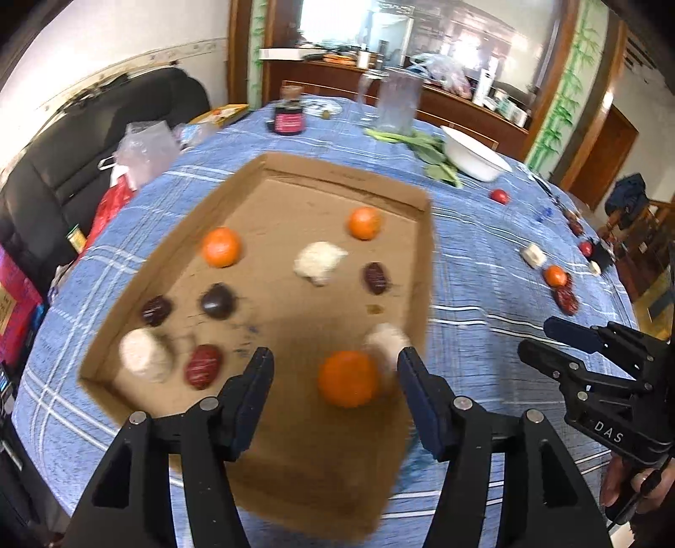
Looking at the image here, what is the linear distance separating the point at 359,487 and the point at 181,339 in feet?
0.519

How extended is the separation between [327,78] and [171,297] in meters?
1.084

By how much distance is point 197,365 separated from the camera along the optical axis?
5.46 inches

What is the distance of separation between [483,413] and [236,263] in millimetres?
206

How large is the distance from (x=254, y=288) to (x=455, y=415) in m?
0.170

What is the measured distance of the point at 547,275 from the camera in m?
0.261

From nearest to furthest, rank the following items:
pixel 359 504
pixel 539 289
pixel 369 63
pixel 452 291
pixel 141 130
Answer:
pixel 359 504 < pixel 452 291 < pixel 539 289 < pixel 141 130 < pixel 369 63

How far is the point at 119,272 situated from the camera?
0.598ft

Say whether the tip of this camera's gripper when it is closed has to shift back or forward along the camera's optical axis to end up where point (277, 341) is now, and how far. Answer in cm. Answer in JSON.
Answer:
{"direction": "forward", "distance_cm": 4.4}

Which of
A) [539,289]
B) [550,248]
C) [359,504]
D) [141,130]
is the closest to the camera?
[359,504]

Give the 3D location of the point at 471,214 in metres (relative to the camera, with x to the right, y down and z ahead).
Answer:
(0.189, -0.096, 0.318)

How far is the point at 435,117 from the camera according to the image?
0.794m

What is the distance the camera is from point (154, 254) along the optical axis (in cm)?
16.5

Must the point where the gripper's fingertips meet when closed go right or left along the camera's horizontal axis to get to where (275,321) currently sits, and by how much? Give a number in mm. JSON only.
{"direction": "left", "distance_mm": 44}

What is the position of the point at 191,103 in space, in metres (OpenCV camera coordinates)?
(-0.679, -0.845, 0.856)

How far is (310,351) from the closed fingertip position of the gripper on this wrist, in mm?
48

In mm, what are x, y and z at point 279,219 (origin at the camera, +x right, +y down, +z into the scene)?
(-57, -65, 252)

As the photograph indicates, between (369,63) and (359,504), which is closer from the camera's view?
(359,504)

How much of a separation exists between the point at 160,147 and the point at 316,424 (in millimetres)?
782

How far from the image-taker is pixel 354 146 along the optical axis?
0.391 m

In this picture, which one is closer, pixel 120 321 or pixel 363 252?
pixel 120 321

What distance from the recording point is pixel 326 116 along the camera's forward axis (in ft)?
1.514

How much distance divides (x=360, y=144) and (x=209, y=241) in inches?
12.80

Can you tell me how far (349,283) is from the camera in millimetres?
214

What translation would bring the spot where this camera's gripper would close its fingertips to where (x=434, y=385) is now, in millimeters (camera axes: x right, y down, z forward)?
(36, 2, -47)

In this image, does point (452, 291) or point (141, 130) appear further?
point (141, 130)

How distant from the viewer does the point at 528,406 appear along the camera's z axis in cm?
16.3
